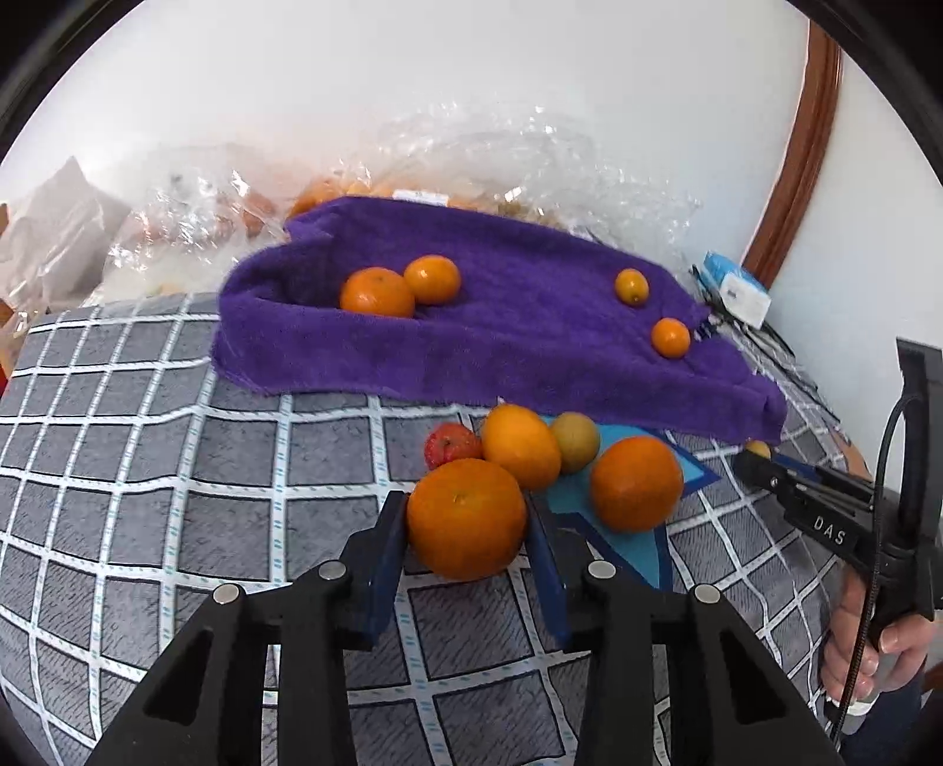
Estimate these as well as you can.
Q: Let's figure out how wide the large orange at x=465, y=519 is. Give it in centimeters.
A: 3.6 cm
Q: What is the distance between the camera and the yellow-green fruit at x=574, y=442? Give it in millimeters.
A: 150 mm
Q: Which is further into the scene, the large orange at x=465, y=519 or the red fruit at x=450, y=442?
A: the red fruit
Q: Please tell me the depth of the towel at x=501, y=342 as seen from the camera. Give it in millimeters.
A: 158 mm
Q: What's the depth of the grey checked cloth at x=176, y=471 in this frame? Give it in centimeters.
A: 11.5 cm
